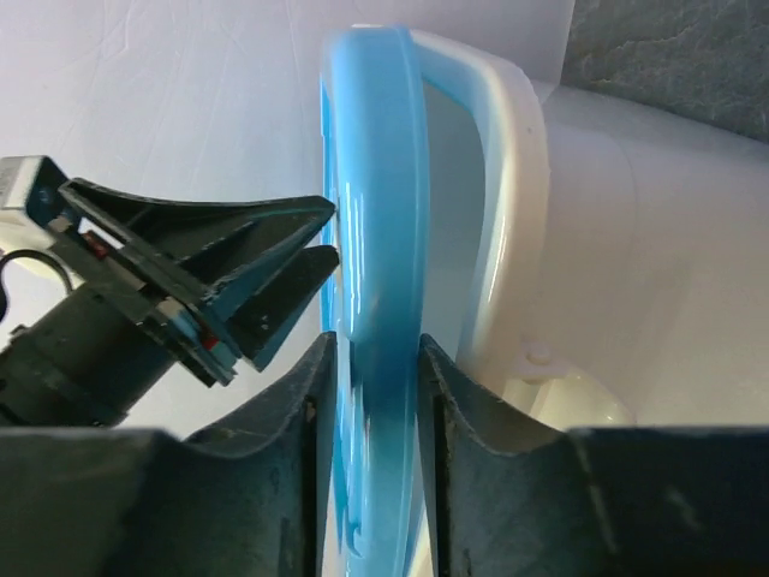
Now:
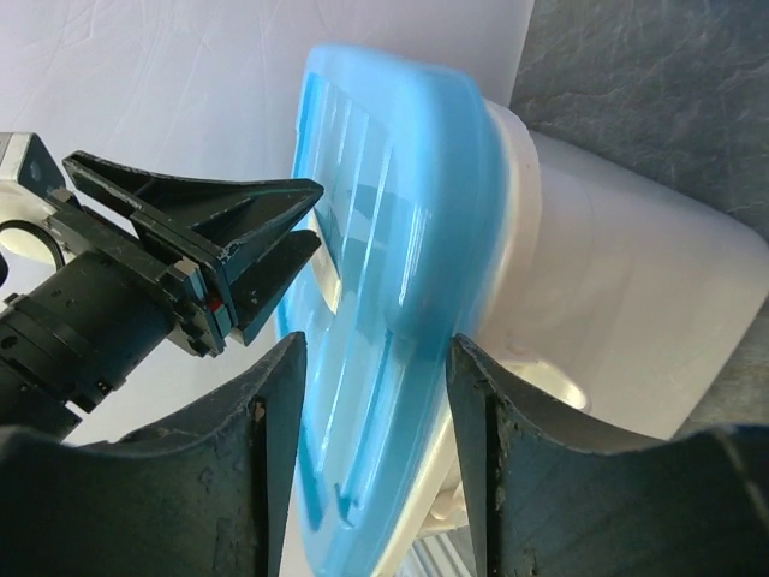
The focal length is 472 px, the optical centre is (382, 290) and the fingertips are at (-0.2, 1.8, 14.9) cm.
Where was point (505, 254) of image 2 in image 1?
[504, 244]
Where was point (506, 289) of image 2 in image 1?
[509, 286]
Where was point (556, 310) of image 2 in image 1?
[593, 308]
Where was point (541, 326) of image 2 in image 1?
[571, 328]
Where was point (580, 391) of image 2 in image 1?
[619, 405]
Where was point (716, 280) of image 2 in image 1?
out of view
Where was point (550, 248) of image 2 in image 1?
[575, 228]
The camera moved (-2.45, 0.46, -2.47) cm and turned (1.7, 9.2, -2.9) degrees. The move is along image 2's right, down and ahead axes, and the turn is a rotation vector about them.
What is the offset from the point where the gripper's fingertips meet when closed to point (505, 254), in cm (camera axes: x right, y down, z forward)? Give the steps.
Same point in image 1: (504, 244)
Lens distortion: small
Without the rotation = (504, 244) rotated by (-1.7, -9.2, 2.9) degrees = (427, 263)
Disparity in x = 427 - 505 = -78 px
Pixels from centre = 427 - 382 = 45 px
Depth = (focal length * move right - pixels from centre * move ahead) / disparity = (472 * (-2.45) - 45 * (-2.47)) / (-78) = (-1156.4 - (-111.15)) / (-78) = -1045.25 / (-78) = 13.4 cm
Right of the camera = (x - centre x) * depth / focal length = (505 - 382) * 13.4 / 472 = 3.5 cm
Down from the camera = (y - centre y) * depth / focal length = (254 - 290) * 13.4 / 472 = -1.0 cm
From the fingertips = (right, down, depth) - fingertips = (3.5, -1.0, 13.4) - (-0.2, 1.8, 14.9) = (3.7, -2.8, -1.5) cm
Between the fingers? no
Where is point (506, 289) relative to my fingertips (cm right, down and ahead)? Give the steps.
Same point in image 1: (509, 286)
Lens distortion: small
Without the rotation = (509, 286) rotated by (-1.7, -9.2, 2.9) degrees = (430, 304)
Disparity in x = 430 - 506 = -76 px
Pixels from centre = 430 - 382 = 48 px
Depth = (focal length * move right - pixels from centre * move ahead) / disparity = (472 * (-2.45) - 48 * (-2.47)) / (-76) = (-1156.4 - (-118.56)) / (-76) = -1037.84 / (-76) = 13.7 cm
Right of the camera = (x - centre x) * depth / focal length = (506 - 382) * 13.7 / 472 = 3.6 cm
Down from the camera = (y - centre y) * depth / focal length = (289 - 290) * 13.7 / 472 = 0.0 cm
From the fingertips = (right, down, depth) - fingertips = (3.6, 0.0, 13.7) - (-0.2, 1.8, 14.9) = (3.8, -1.8, -1.2) cm
Between the fingers? no
